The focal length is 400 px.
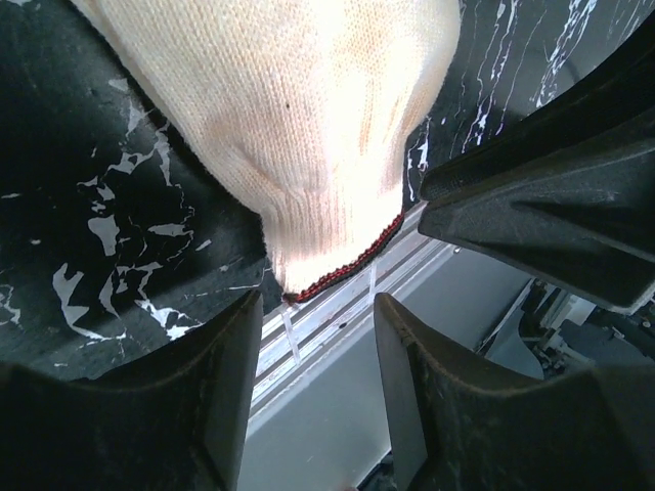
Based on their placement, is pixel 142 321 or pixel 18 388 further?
pixel 142 321

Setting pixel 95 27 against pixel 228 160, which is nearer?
pixel 95 27

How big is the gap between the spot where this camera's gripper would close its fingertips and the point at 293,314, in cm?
7.3

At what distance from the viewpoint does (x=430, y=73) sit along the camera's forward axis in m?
0.145

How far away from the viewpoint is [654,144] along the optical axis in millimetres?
113

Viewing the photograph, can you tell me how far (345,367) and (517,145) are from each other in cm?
21.4

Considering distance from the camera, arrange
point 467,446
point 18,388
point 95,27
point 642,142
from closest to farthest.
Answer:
point 18,388
point 467,446
point 95,27
point 642,142

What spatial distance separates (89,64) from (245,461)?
0.859 ft

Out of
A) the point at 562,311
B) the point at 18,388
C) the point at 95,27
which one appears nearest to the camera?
the point at 18,388

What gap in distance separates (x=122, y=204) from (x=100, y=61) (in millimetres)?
39

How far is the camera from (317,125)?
11.1 cm

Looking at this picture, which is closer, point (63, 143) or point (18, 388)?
point (18, 388)

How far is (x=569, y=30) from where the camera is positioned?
0.924 feet

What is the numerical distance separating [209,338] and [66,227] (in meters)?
0.051

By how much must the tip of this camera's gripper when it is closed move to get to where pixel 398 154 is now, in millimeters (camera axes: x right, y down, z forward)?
(33, -57, 14)

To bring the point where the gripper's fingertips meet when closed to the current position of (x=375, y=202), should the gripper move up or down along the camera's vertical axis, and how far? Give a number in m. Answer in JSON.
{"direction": "up", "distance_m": 0.038}

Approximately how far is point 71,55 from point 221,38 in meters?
0.034

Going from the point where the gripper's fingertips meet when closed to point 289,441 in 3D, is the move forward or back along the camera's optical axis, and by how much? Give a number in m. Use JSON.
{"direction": "forward", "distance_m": 0.164}

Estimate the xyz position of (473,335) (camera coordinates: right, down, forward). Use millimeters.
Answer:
(255, 143, 665)

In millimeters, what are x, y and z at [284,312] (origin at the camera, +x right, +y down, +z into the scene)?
(-19, 33, 211)

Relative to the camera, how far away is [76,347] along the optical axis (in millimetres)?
129

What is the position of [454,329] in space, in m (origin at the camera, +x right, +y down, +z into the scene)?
(0.179, 0.107, 0.531)

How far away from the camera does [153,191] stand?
0.120 m

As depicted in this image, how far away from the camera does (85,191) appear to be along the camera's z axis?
0.347 feet

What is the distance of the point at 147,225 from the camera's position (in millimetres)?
125

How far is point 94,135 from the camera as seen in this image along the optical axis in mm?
100

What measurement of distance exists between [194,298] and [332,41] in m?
0.104
